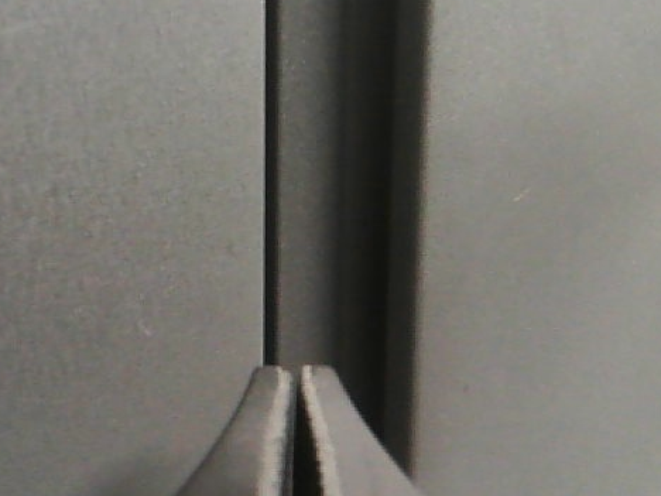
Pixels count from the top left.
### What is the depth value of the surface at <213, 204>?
roughly 6.0 inches

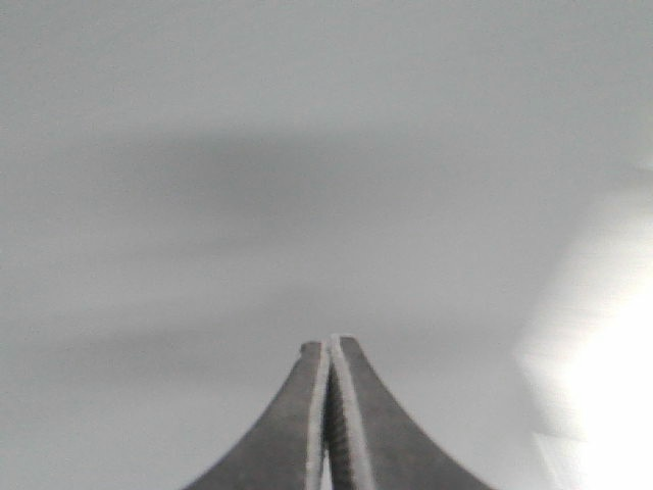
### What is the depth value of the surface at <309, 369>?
roughly 3.9 inches

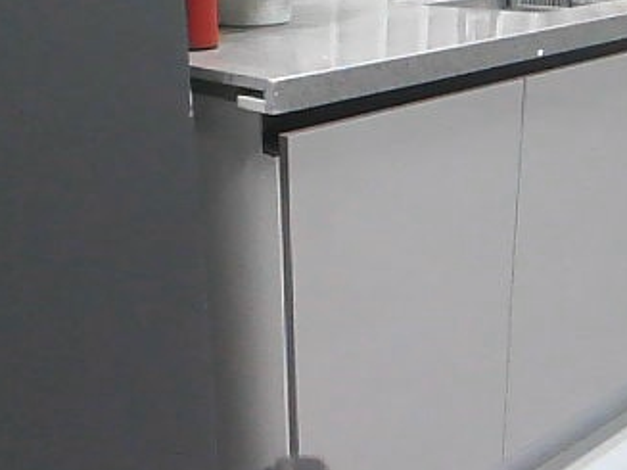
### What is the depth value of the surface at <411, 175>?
roughly 56.5 inches

